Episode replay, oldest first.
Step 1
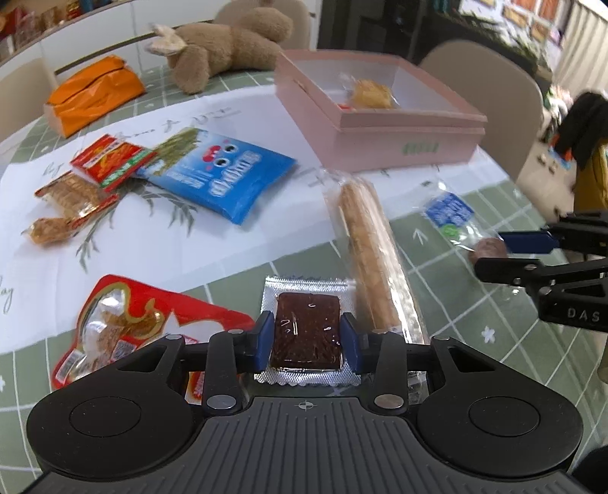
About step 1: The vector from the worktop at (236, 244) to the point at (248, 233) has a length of 1.3 centimeters.
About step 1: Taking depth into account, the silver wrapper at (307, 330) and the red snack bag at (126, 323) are 11.0 centimeters apart.
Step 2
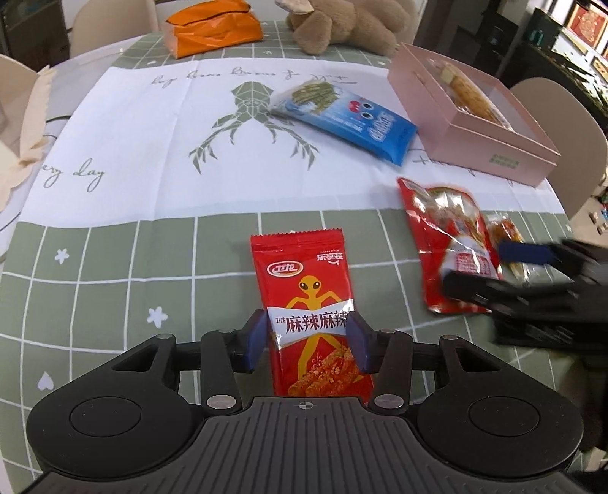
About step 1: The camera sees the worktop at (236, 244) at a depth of 20.6 centimeters.
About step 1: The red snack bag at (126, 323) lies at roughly 14.4 centimeters from the camera.
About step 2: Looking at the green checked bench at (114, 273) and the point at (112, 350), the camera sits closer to the point at (112, 350).
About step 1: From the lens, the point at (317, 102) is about 24.2 centimeters away.
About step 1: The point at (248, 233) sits 21.3 centimeters from the camera.
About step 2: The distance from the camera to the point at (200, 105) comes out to 27.1 centimeters.
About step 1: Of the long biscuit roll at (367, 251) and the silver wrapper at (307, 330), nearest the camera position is the silver wrapper.
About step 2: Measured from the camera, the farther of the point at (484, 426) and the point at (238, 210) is the point at (238, 210).
